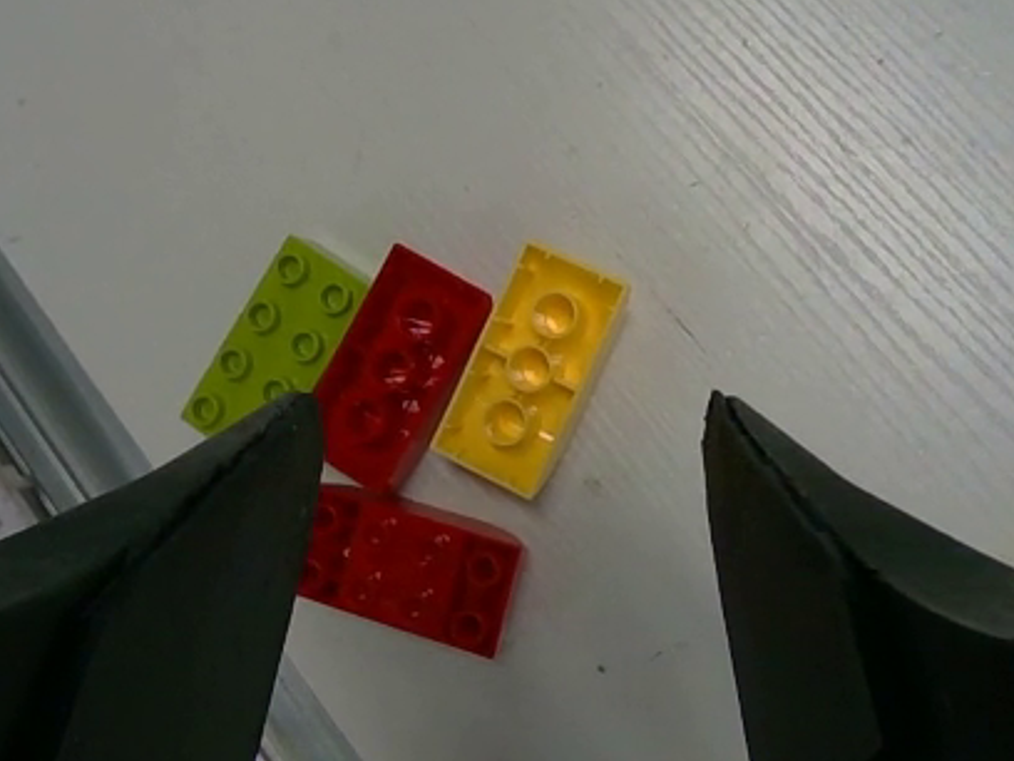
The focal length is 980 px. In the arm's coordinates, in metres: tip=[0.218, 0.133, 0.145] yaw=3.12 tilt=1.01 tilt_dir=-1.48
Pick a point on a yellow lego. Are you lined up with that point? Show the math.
Yellow lego: at (538, 356)
Where the gripper would land, going straight down: (613, 417)
Error right in the image ≈ -0.019 m
Error up in the image ≈ 0.017 m
Image right, in the arm's axes = (cos(yaw), sin(yaw)) = (cos(3.12), sin(3.12)) = (-1.000, 0.022)
Image up, in the arm's axes = (-sin(yaw), cos(yaw)) = (-0.022, -1.000)
Move = error right × image right + error up × image up = -0.019 × (-1.000, 0.022) + 0.017 × (-0.022, -1.000) = (0.019, -0.017) m
New position = tip + move = (0.218, 0.133) + (0.019, -0.017) = (0.237, 0.116) m
Distance to move = √(0.019² + (-0.017)²) = 0.025 m
Lined up (within 0.02 m)? 0.025 ≥ 0.02, so no
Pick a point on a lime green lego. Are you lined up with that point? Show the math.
Lime green lego: at (279, 349)
Where the gripper would land, going straight down: (613, 417)
Error right in the image ≈ -0.095 m
Error up in the image ≈ 0.018 m
Image right, in the arm's axes = (cos(yaw), sin(yaw)) = (cos(3.12), sin(3.12)) = (-1.000, 0.022)
Image up, in the arm's axes = (-sin(yaw), cos(yaw)) = (-0.022, -1.000)
Move = error right × image right + error up × image up = -0.095 × (-1.000, 0.022) + 0.018 × (-0.022, -1.000) = (0.095, -0.020) m
New position = tip + move = (0.218, 0.133) + (0.095, -0.020) = (0.313, 0.113) m
Distance to move = √(0.095² + (-0.020)²) = 0.097 m
Lined up (within 0.02 m)? 0.097 ≥ 0.02, so no
